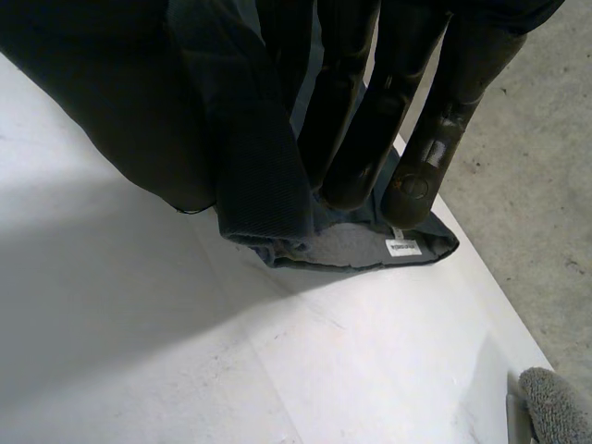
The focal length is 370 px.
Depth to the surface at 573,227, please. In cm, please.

53.8

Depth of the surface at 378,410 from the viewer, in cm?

21.4

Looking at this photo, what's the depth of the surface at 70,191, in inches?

5.9

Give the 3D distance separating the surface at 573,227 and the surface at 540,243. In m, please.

0.048

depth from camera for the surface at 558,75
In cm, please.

52.2

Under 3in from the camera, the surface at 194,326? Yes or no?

no

